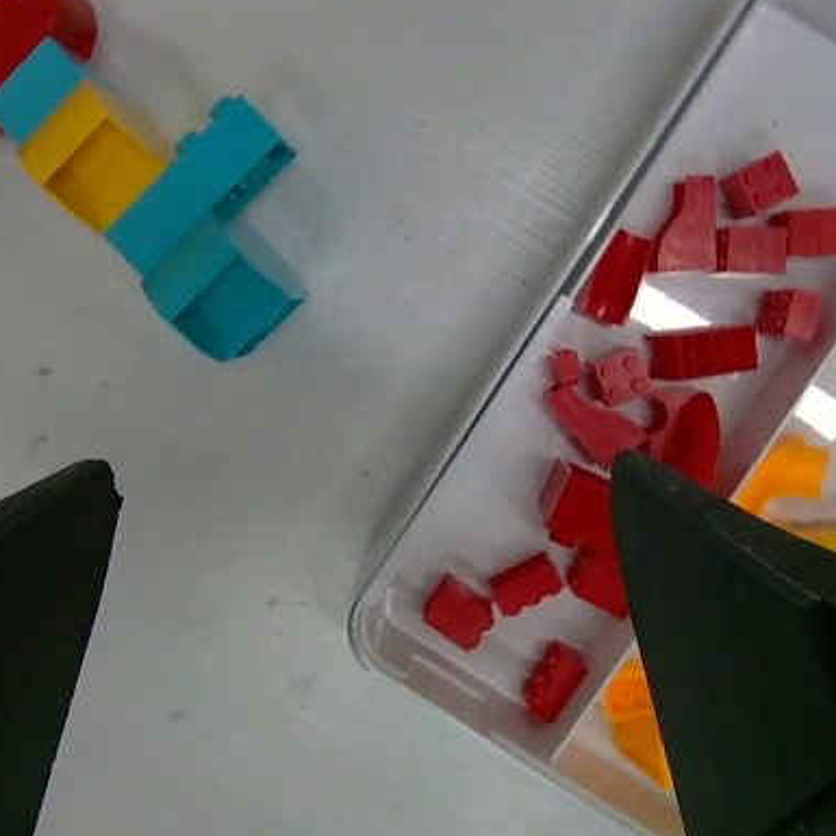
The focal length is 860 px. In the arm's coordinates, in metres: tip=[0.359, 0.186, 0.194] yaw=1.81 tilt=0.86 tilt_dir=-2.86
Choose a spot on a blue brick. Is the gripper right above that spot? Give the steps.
Blue brick: at (51, 74)
Spot straight below the gripper: (401, 408)
Gap right in the picture ≈ -0.108 m
Gap up in the picture ≈ 0.111 m
Picture right, in the arm's axes = (cos(yaw), sin(yaw)) = (cos(1.81), sin(1.81)) = (-0.237, 0.972)
Picture up, in the arm's axes = (-sin(yaw), cos(yaw)) = (-0.972, -0.237)
Move = gap right × picture right + gap up × picture up = -0.108 × (-0.237, 0.972) + 0.111 × (-0.972, -0.237) = (-0.082, -0.131) m
Target = tip + move = (0.359, 0.186) + (-0.082, -0.131) = (0.277, 0.055) m
Length of the move = √((-0.082)² + (-0.131)²) = 0.155 m
Lined up (within 0.02 m)? 0.155 ≥ 0.02, so no
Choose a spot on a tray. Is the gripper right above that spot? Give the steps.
Tray: at (832, 48)
Spot straight below the gripper: (401, 408)
Gap right in the picture ≈ 0.149 m
Gap up in the picture ≈ 0.123 m
Picture right, in the arm's axes = (cos(yaw), sin(yaw)) = (cos(1.81), sin(1.81)) = (-0.237, 0.972)
Picture up, in the arm's axes = (-sin(yaw), cos(yaw)) = (-0.972, -0.237)
Move = gap right × picture right + gap up × picture up = 0.149 × (-0.237, 0.972) + 0.123 × (-0.972, -0.237) = (-0.155, 0.116) m
Target = tip + move = (0.359, 0.186) + (-0.155, 0.116) = (0.204, 0.302) m
Length of the move = √((-0.155)² + 0.116²) = 0.194 m
Lined up (within 0.02 m)? 0.194 ≥ 0.02, so no
